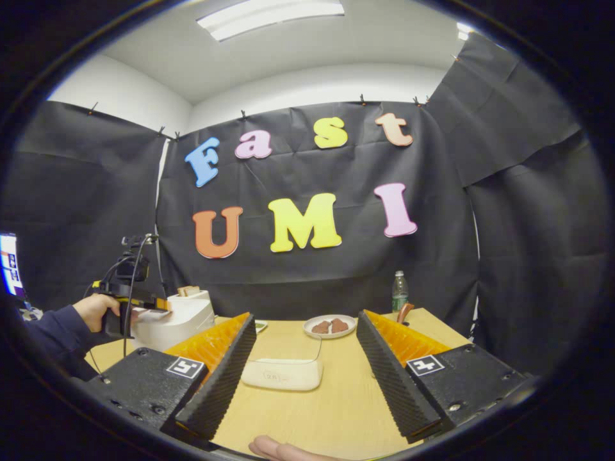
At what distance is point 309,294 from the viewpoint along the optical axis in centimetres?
97.3

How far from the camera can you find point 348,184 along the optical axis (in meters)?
1.05

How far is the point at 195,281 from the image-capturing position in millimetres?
991

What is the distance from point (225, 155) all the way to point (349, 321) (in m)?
1.23

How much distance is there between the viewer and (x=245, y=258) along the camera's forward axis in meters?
1.04

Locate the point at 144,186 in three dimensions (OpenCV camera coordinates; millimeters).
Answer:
(-1105, -348, 1037)

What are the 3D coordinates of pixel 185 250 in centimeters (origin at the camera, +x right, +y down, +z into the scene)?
(-70.1, 12.5, 102.7)

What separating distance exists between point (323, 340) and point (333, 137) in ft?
3.83

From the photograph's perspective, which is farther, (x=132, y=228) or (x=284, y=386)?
(x=132, y=228)

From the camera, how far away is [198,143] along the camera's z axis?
3.745 ft

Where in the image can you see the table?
(334, 410)

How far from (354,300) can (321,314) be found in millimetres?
182

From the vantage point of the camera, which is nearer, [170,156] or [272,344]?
[272,344]

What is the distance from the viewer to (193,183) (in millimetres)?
1104

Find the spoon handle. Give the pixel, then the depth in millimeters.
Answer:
(403, 312), 432 millimeters

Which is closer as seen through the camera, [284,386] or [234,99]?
[284,386]

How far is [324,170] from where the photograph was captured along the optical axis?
1082mm

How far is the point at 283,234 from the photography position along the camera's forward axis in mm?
1058

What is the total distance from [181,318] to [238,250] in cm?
66.4
